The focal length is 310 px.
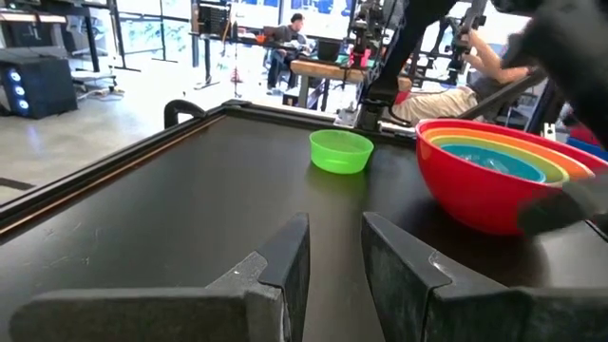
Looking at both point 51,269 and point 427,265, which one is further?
point 51,269

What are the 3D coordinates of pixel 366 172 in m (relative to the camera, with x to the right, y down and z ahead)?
(0.109, 0.001, 0.565)

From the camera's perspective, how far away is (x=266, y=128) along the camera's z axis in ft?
2.488

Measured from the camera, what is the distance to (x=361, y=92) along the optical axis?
2.259ft

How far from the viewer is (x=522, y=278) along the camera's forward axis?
0.332 m

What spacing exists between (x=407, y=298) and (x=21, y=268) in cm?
33.9

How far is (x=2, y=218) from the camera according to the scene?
31.1cm

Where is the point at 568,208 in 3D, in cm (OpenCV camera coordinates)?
(13.2, 1.8, 15.3)

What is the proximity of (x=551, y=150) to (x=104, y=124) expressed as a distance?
310.9cm

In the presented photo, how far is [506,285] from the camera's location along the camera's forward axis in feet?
1.046

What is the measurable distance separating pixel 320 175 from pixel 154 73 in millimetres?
4491

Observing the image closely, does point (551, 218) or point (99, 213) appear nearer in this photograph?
point (551, 218)

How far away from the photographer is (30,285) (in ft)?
0.817

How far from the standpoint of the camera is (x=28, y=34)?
9.464ft

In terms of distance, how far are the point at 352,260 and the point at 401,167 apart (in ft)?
1.073

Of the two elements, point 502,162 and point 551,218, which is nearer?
point 551,218

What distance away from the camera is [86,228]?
32.5cm
